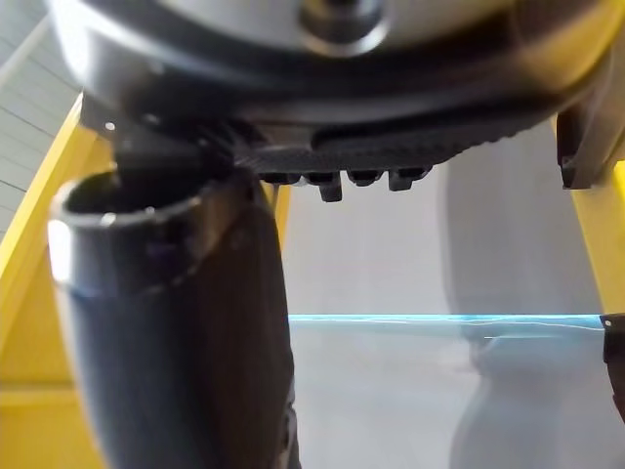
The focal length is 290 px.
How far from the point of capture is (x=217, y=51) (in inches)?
2.00

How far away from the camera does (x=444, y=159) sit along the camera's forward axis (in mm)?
78

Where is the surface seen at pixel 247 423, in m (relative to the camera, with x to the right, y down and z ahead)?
(-0.014, 0.037, 0.060)

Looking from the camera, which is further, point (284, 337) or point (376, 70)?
point (284, 337)

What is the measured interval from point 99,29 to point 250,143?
0.031 m

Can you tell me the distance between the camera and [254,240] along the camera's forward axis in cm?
6.5

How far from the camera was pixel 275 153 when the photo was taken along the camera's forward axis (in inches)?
2.67

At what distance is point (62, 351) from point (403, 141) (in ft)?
0.838

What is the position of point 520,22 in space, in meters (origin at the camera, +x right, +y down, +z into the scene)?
(0.036, -0.039, 0.052)

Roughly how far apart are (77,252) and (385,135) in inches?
2.44

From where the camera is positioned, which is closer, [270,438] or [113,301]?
[113,301]

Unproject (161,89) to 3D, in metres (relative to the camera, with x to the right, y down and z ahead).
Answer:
(-0.028, -0.027, 0.052)

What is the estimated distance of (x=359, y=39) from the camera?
0.177 feet

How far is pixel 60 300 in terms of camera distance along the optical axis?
50 millimetres

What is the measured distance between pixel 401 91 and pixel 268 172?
40 millimetres

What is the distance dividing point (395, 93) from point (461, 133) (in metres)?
0.020

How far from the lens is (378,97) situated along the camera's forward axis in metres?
0.058

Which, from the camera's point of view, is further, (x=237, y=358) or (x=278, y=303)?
(x=278, y=303)

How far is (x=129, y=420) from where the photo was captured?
0.050 m

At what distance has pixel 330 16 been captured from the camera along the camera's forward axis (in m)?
0.052
